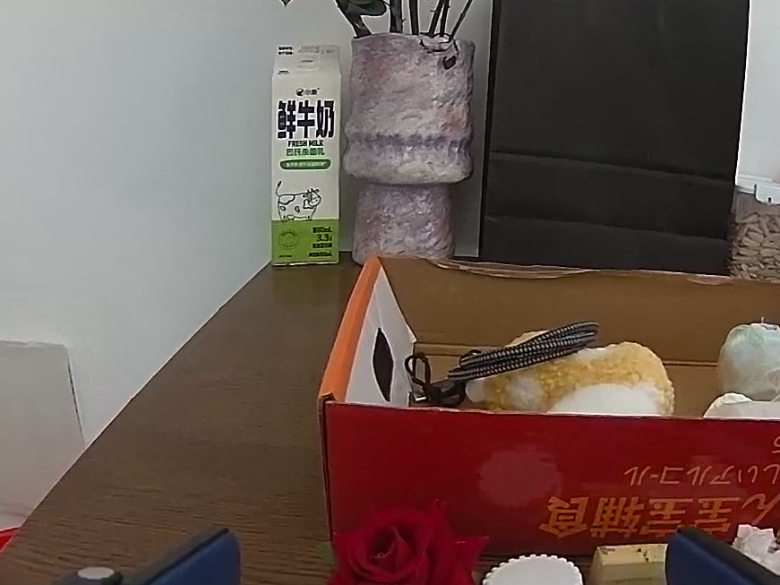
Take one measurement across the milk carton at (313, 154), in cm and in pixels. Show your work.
True size: about 6.9 cm
Opposite edges: (272, 154), (340, 155)
Apparent size = sqrt((340 - 272)^2 + (155 - 154)^2) = 68 px
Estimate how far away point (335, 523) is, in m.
0.264
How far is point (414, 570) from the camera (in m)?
0.215
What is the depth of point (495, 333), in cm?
47.2
